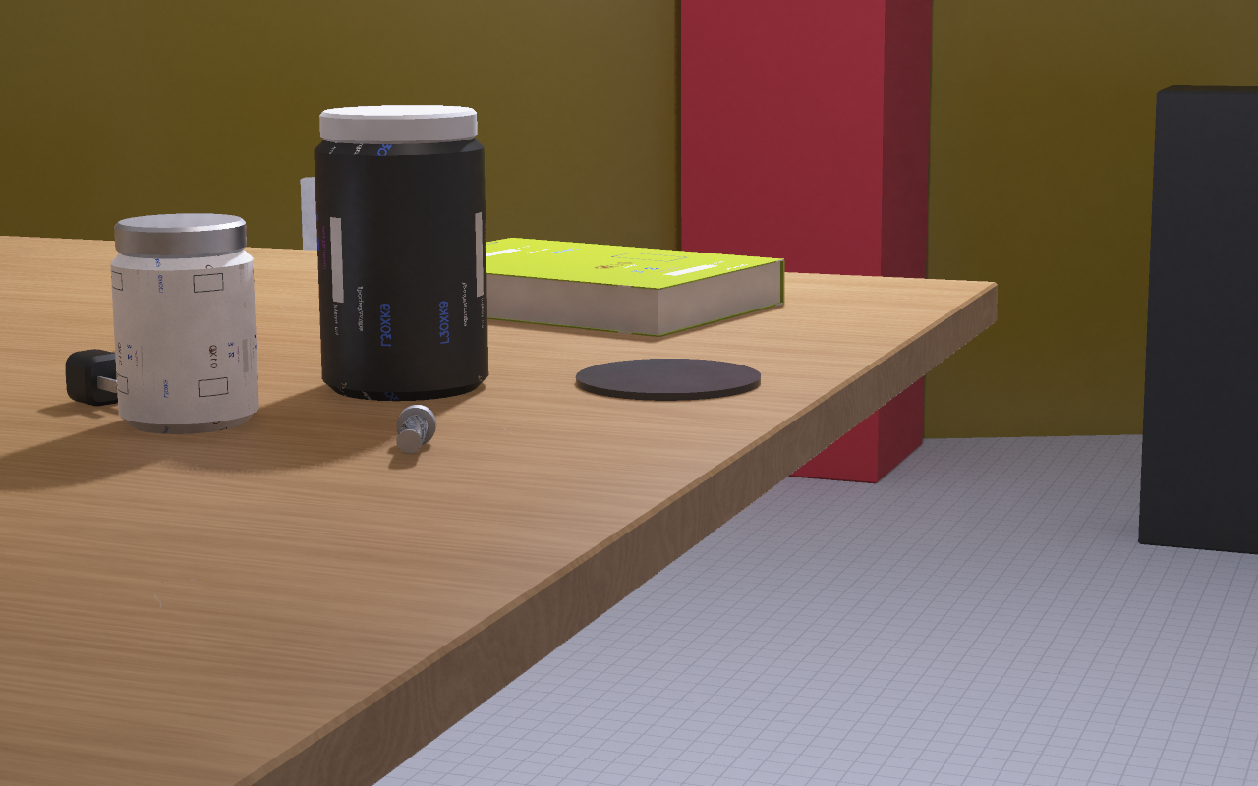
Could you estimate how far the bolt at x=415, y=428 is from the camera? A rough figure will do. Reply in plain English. It's 989 mm away.
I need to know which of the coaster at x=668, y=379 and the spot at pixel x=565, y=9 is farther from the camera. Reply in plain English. the spot at pixel x=565, y=9
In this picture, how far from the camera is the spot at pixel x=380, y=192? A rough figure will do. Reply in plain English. It's roughly 1098 mm from the lens.
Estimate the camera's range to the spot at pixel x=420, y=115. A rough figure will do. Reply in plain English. 1098 mm.
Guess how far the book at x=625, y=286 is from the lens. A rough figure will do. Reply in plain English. The book at x=625, y=286 sits about 1320 mm away.
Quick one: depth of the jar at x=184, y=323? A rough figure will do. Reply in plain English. Roughly 1033 mm.
